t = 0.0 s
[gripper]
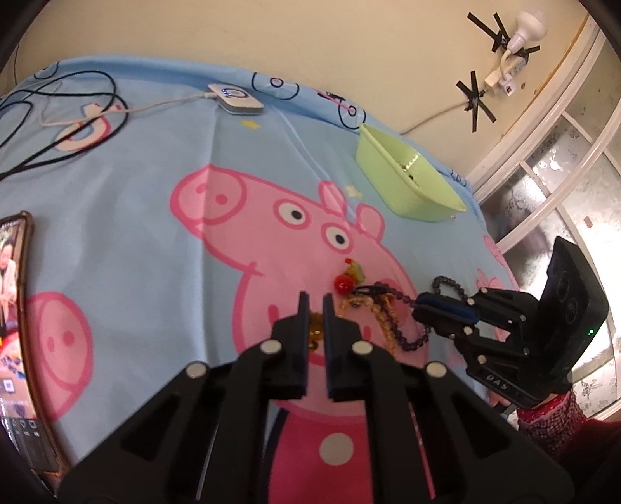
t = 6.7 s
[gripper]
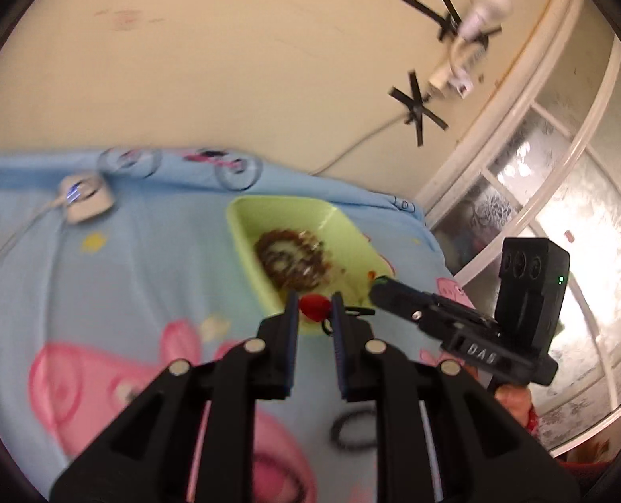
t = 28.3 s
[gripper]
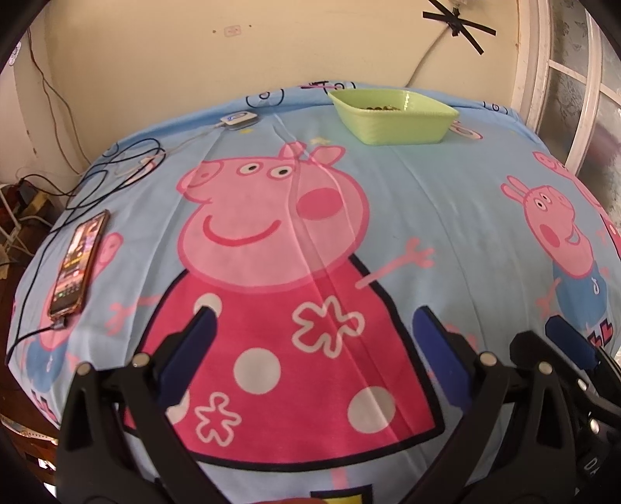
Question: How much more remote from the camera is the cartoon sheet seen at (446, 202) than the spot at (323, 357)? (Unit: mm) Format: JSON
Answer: {"result_mm": 79}

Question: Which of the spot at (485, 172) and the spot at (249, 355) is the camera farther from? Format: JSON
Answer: {"result": "spot at (485, 172)"}

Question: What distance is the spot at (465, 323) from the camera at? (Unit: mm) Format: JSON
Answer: {"result_mm": 130}

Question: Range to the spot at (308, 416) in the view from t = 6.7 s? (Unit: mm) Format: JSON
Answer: {"result_mm": 187}

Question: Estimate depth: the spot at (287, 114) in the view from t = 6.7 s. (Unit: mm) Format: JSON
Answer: {"result_mm": 322}

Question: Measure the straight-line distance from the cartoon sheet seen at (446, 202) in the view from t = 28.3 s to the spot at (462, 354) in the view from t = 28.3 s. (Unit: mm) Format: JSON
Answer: {"result_mm": 183}

